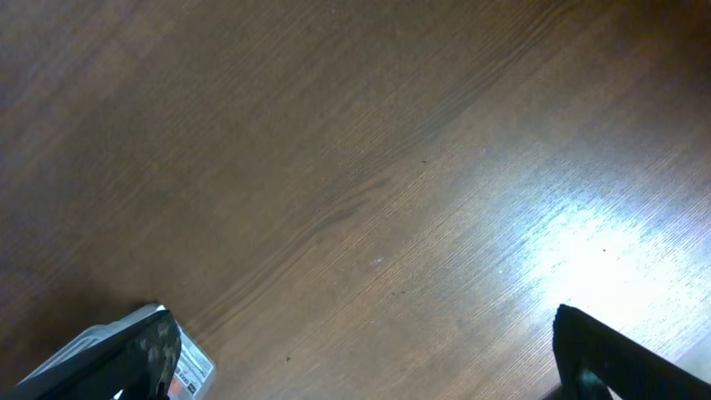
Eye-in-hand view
1. If I'm looking through this camera, how far away is the spot at pixel (67, 119)?
1: 7.6 inches
2: 15.4 inches
3: 31.3 inches
4: 3.8 inches
2
2. Need depth of the spot at pixel (322, 97) from the camera.
1: 15.3 inches
2: 47.8 inches
3: 8.6 inches
4: 27.0 inches
1
3. What's the straight distance from the spot at pixel (322, 97) over to the spot at pixel (547, 266)?
1: 20.4 inches
2: 7.4 inches
3: 4.4 inches
4: 12.2 inches
4
4. I'd like the distance from the camera to the spot at pixel (674, 50).
1: 15.1 inches
2: 7.1 inches
3: 1.6 inches
4: 3.3 inches
1
5. Straight-line distance, the spot at pixel (29, 295) to the spot at pixel (261, 288)?
1: 2.3 inches
2: 10.4 inches
3: 4.9 inches
2
6. Tell me how far into the scene the spot at pixel (67, 22) sits, measured from the camera.
1: 15.2 inches
2: 22.9 inches
3: 52.2 inches
4: 34.6 inches
1
